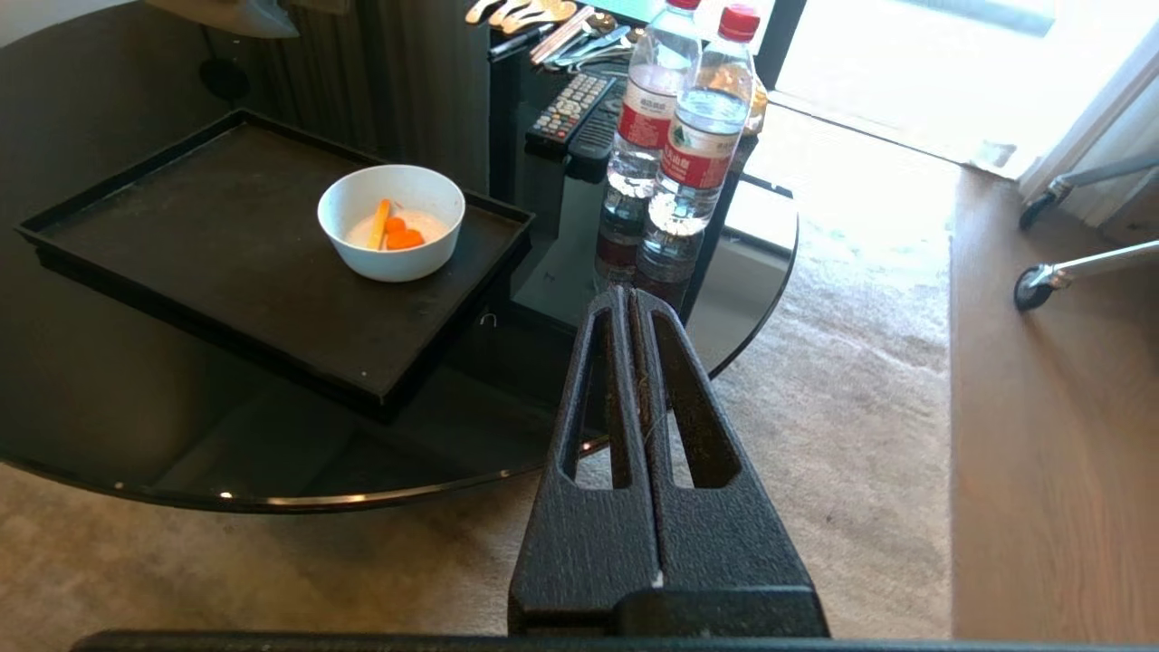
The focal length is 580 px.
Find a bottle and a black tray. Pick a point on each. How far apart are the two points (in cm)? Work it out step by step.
Bottle: at (713, 100), depth ≈ 50.0 cm
Black tray: at (191, 236), depth ≈ 51.0 cm
Offset across the image ≈ 47.3 cm
Depth offset = 51.0 - 50.0 = 1.0 cm
Straight-line distance = sqrt(offset across the image^2 + depth offset^2) = sqrt(47.3^2 + 1.0^2) = 47.3 cm
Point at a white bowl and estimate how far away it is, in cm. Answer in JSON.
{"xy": [416, 188], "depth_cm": 54.2}
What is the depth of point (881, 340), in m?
1.16
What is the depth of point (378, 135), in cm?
65.9
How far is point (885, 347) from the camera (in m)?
1.15
